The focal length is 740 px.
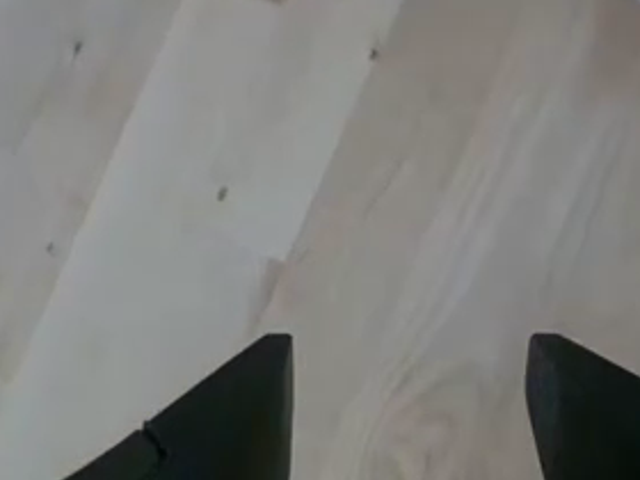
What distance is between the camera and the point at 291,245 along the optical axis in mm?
299

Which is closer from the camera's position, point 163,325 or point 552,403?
point 552,403

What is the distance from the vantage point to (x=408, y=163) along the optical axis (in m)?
0.290

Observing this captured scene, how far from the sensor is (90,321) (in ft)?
1.051

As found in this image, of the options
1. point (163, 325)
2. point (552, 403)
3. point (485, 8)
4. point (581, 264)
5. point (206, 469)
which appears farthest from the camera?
point (163, 325)

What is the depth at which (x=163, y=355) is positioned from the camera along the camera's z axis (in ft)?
1.013

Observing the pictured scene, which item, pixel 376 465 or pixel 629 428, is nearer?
pixel 629 428

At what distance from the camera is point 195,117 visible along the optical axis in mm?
318

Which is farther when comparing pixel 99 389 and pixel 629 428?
pixel 99 389

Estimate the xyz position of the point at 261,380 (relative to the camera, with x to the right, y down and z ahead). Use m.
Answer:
(-0.007, 0.017, 0.088)

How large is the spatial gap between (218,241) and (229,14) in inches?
3.84

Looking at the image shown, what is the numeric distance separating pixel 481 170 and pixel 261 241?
0.301 feet

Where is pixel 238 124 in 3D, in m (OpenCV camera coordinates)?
(-0.034, -0.048, 0.312)

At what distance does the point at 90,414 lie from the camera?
31.5 centimetres

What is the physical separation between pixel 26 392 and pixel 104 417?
39 millimetres

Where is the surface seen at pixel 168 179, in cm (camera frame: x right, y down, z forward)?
(-6.4, -2.6, 31.8)

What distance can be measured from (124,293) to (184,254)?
3.2 centimetres

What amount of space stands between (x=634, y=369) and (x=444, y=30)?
0.482 feet

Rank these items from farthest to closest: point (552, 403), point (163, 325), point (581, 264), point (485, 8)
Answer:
point (163, 325)
point (485, 8)
point (581, 264)
point (552, 403)

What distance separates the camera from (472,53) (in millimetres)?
288

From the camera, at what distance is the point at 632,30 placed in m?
0.272

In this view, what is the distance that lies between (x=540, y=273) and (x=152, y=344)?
0.524 ft

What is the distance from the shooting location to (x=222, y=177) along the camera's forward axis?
0.311m
